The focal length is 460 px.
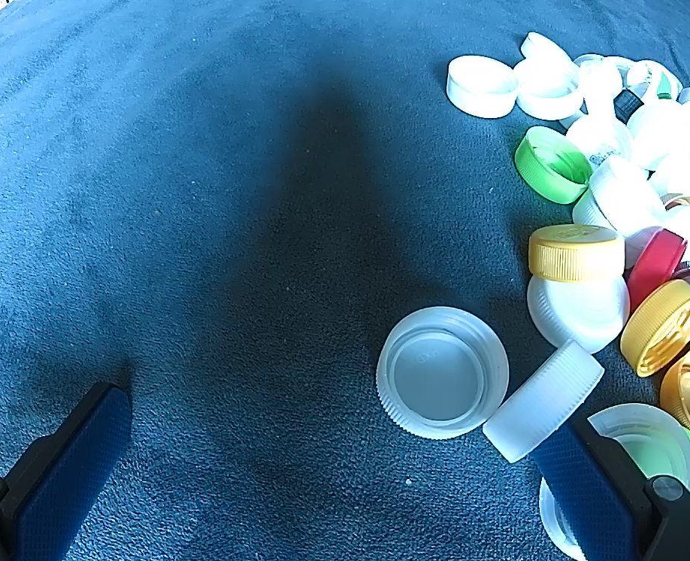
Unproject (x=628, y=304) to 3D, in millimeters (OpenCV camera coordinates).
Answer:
(83, 8, 116)

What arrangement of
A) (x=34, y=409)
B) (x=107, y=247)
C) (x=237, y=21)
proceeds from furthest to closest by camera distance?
(x=237, y=21) > (x=107, y=247) > (x=34, y=409)

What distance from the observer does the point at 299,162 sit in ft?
0.497

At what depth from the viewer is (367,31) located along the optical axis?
207 mm

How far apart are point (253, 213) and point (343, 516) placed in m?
0.090

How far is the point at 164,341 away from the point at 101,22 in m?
0.200

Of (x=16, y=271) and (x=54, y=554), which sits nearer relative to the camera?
(x=54, y=554)

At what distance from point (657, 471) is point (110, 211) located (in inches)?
6.88

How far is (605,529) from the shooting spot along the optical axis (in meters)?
0.067

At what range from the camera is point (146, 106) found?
162 mm

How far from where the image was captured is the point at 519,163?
0.507ft

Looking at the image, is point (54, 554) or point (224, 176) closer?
point (54, 554)

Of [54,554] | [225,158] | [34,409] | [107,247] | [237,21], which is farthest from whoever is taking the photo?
[237,21]

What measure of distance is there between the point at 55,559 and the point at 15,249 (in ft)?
0.332

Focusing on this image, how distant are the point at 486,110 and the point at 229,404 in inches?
5.71

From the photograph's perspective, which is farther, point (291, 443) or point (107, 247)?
point (107, 247)

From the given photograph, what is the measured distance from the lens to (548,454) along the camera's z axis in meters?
0.096

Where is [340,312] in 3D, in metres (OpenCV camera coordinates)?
(-0.001, 0.009, 0.123)

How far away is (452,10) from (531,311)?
7.89 inches

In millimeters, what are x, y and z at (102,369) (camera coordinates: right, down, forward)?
(-63, 24, 107)

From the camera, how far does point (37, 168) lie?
0.141m

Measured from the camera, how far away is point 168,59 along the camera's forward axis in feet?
0.594

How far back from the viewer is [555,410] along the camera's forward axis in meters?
0.089
